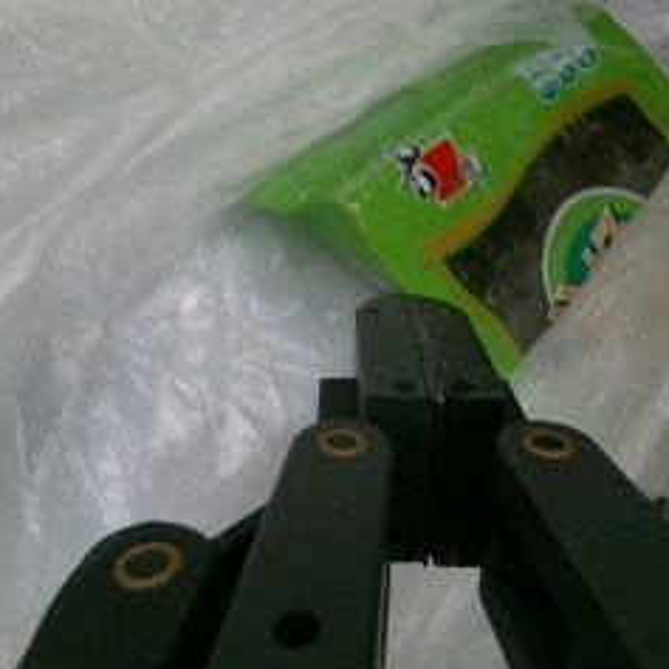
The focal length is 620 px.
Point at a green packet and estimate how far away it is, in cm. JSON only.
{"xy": [475, 190], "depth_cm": 13.1}
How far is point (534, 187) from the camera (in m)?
0.138
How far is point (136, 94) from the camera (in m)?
0.135
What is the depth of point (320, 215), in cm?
11.9
